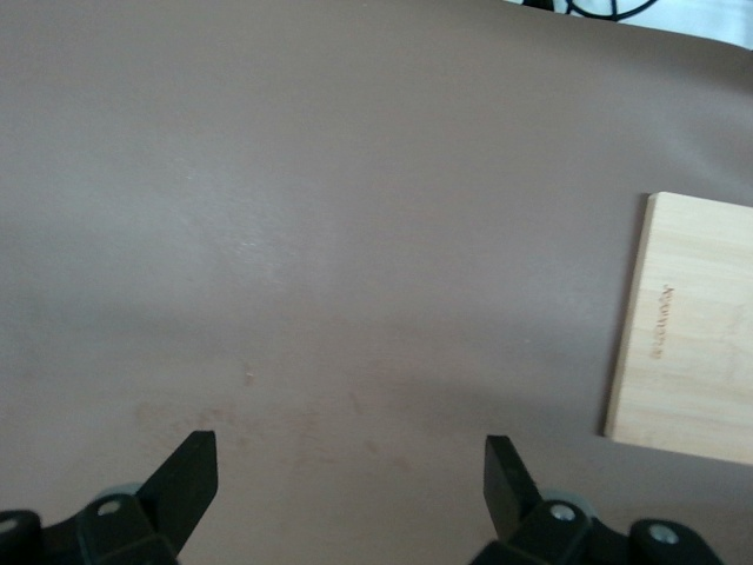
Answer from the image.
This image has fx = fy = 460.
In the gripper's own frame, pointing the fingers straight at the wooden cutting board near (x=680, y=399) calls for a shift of 29.7 cm to the right and 6.8 cm down.
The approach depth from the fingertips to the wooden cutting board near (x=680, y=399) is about 26.3 cm.
